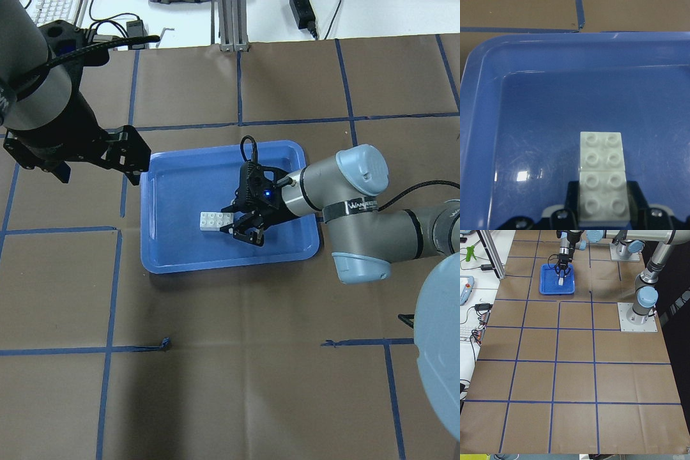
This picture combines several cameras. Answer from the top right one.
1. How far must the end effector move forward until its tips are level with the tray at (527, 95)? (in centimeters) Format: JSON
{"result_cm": 6.2}
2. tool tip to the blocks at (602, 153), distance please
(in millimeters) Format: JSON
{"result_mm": 31}
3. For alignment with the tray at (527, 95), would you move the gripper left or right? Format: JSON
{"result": "left"}
